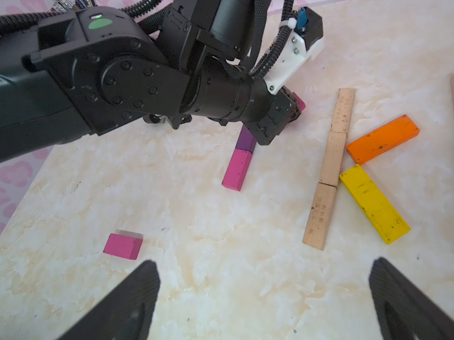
Input: To bring the laid pink block at (237, 170) horizontally closer to the yellow block at (374, 208), is moving it rightward in the image the wrong way?
Output: No
Input: Would a rightward sideways sweep of the gripper, in the camera's view, be the direction that could clip the orange block at (383, 138)?
Output: Yes
Input: When the wrist drifts left in the image from above the laid pink block at (237, 170), is it going away from or toward the orange block at (383, 138)?
Output: Away from
Input: With pixel columns counted from the left edge, is the centre column minus the yellow block at (374, 208)'s column positive or negative?
Output: Negative
